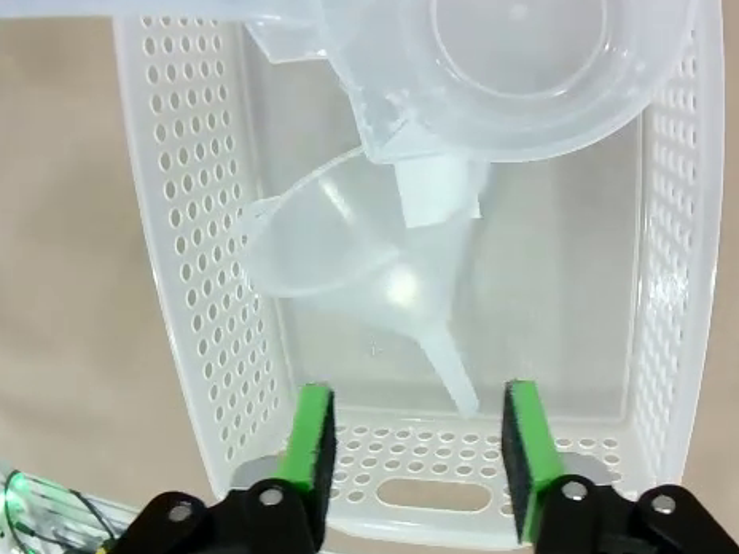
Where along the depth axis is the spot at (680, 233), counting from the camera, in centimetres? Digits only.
19.5

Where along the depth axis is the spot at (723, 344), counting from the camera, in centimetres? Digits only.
25.0

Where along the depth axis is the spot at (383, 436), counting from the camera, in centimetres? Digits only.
30.5

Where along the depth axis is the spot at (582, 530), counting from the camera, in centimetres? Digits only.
9.1

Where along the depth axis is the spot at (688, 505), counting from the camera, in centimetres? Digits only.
9.3

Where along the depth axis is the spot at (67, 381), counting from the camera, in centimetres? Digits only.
39.2

